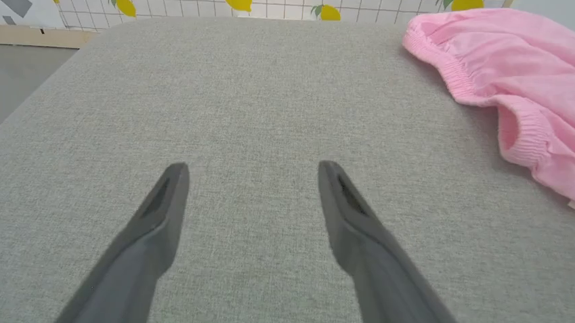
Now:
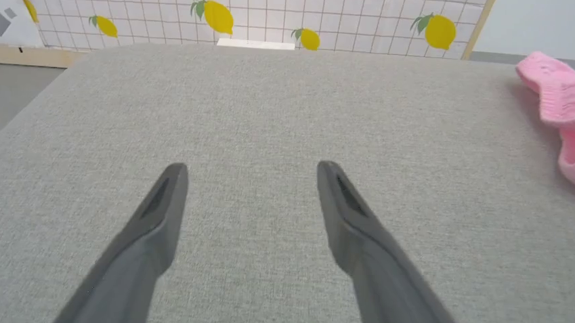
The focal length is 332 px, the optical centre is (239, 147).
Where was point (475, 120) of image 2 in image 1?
hidden
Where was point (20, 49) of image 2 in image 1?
[42, 30]
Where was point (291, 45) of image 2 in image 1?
[310, 22]
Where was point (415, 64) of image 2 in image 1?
hidden
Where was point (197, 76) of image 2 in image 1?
[216, 45]
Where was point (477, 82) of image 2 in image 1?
hidden
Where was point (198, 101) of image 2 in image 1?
[218, 68]
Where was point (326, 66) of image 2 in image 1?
[348, 34]
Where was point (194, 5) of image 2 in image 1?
out of view
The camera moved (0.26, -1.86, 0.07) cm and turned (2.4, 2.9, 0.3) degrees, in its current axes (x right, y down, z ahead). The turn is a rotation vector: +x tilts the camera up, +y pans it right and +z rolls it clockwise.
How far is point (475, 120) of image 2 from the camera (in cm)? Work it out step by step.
In image 1: hidden, so can't triangulate
Depth by eye ≈ 30.0 cm
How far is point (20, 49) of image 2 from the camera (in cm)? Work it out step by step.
In image 1: (42, 30)
Lens distortion: small
With the camera's turn undone = (42, 30) rotated by (-2.4, -2.9, -0.3) degrees = (21, 43)
Parallax in y = 43 - 49 = -6 px, too small to triangulate
Depth by eye ≈ 106.3 cm
